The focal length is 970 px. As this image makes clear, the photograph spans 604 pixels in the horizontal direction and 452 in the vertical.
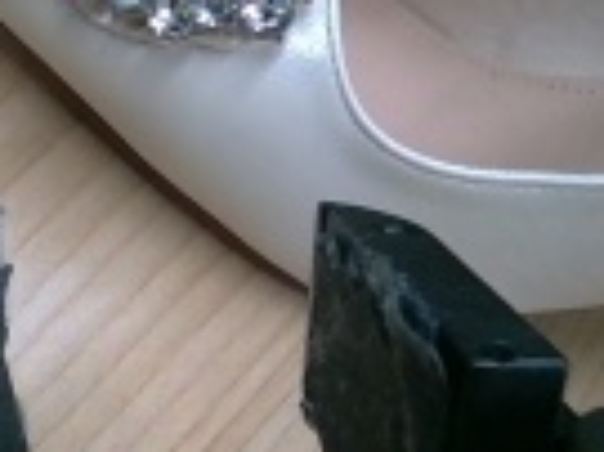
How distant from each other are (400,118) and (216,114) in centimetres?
5.0

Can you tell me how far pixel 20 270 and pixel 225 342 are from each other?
0.130 feet

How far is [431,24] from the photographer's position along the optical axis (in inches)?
8.48

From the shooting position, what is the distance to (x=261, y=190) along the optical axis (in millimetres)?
165

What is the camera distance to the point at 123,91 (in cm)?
15.8

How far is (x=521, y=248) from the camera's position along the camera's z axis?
174 millimetres

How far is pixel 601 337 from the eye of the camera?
0.228 metres

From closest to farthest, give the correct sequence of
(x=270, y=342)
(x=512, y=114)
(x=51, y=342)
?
(x=51, y=342)
(x=270, y=342)
(x=512, y=114)

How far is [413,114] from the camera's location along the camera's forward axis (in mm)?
198

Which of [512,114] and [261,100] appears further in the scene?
[512,114]

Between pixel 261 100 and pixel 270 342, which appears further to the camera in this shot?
pixel 270 342

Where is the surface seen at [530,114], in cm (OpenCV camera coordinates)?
(4.2, -2.1, 20.3)

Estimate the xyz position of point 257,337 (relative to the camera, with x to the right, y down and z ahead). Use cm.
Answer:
(-0.9, 2.0, 18.0)

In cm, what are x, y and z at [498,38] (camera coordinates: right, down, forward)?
(3.8, -3.8, 21.6)

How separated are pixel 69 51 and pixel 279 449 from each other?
77 millimetres

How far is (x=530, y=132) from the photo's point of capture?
0.198 metres

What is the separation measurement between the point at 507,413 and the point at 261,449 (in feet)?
0.319

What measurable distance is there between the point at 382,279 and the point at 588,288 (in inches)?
3.83

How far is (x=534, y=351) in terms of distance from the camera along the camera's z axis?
7.8cm

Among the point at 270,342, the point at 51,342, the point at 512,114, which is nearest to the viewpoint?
the point at 51,342

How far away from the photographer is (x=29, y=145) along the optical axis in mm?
171

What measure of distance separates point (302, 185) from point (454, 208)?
0.025 meters

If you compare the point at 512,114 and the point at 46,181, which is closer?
the point at 46,181
